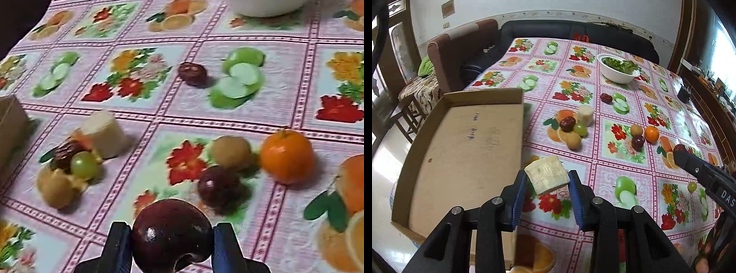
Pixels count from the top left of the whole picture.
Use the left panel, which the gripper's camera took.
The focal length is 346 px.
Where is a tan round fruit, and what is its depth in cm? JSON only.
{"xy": [56, 189], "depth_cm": 26.4}
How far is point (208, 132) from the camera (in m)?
0.280
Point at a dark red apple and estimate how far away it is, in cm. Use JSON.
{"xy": [170, 237], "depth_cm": 10.7}
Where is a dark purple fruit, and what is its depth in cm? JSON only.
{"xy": [219, 185], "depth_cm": 21.7}
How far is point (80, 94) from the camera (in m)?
0.383
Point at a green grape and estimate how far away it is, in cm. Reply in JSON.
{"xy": [85, 166], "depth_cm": 27.8}
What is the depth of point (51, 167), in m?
0.311
